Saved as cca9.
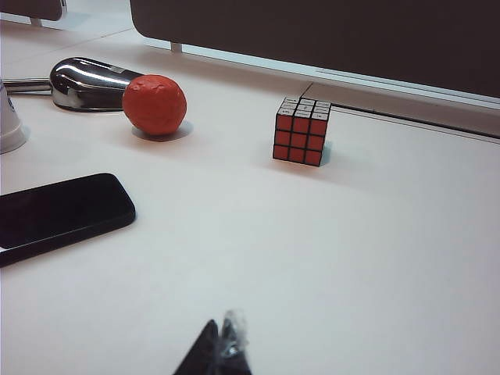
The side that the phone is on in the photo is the left.
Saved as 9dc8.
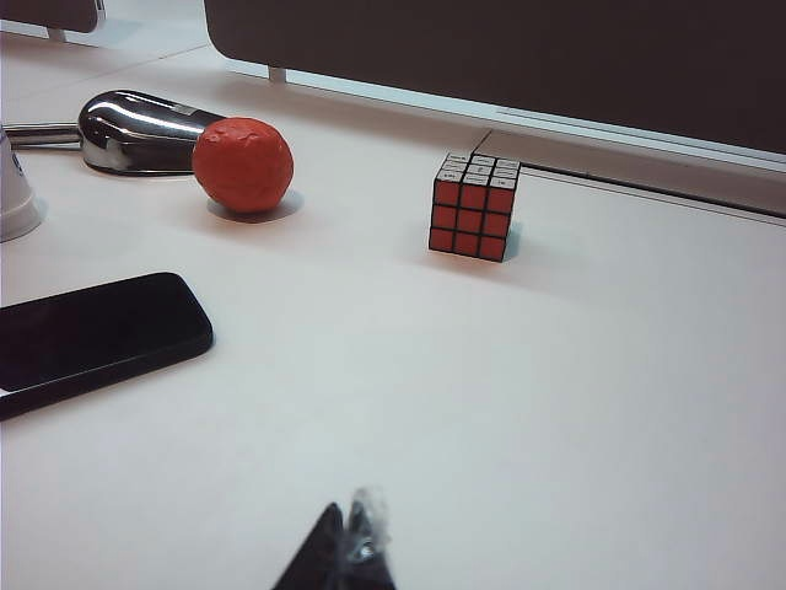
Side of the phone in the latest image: left.
